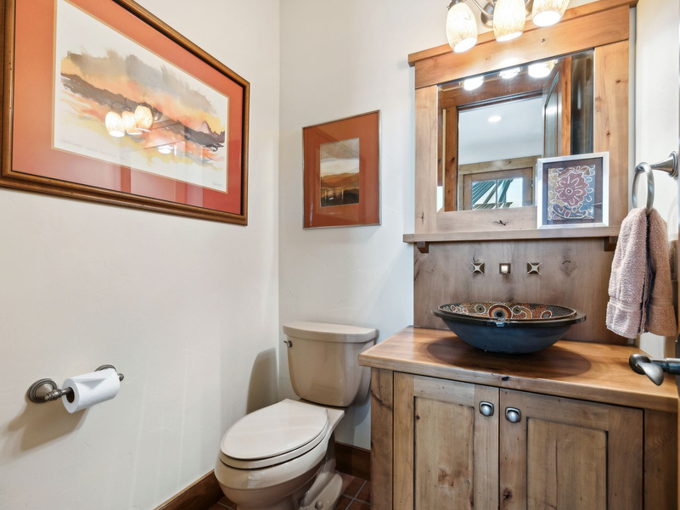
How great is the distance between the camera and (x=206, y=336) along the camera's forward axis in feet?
4.80

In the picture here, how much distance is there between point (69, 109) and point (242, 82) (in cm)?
85

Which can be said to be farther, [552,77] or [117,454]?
[552,77]

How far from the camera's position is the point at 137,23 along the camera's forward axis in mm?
1225

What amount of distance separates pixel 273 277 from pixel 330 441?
918 millimetres

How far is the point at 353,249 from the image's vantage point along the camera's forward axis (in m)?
1.68

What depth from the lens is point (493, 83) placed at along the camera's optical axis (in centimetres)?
141

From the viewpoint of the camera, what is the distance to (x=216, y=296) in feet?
5.00

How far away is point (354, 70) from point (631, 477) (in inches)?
74.8

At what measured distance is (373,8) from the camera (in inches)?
66.2

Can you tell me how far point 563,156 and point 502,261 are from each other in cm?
47

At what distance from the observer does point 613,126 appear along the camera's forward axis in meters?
1.20

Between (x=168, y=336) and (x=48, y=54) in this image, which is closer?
(x=48, y=54)

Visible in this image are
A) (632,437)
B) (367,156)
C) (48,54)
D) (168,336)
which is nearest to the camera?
(632,437)

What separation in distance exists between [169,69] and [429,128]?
3.71 ft

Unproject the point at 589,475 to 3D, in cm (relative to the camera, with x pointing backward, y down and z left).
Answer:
(-79, 56, -64)

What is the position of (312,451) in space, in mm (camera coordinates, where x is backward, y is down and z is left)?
(-1133, 711, 97)

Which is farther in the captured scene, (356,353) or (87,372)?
(356,353)

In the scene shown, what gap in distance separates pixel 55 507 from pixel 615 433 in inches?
63.0

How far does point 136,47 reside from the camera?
48.0 inches

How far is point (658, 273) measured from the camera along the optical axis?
2.77 feet

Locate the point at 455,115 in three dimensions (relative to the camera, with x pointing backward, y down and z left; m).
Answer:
(-1.48, -0.63, -0.53)

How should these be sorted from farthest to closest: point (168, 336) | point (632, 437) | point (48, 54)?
point (168, 336)
point (48, 54)
point (632, 437)
